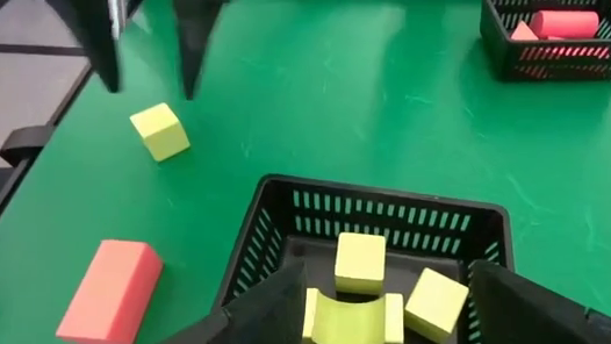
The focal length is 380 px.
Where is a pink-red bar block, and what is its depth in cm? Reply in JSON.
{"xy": [101, 320], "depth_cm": 20.5}
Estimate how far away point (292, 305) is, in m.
0.087
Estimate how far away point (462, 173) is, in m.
0.307
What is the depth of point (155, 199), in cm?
28.9
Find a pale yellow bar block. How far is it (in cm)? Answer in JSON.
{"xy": [349, 329], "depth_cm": 21.9}
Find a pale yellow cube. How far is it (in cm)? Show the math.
Location: (156, 121)
Edge pixels: (148, 109), (173, 153)
Span in the image = sqrt((173 - 148)^2 + (153 - 109)^2) = 51 px
Actual span: about 3.8 cm
Depth = focal length * actual span / span in the image = 380 * 3.8 / 51 = 28.3 cm
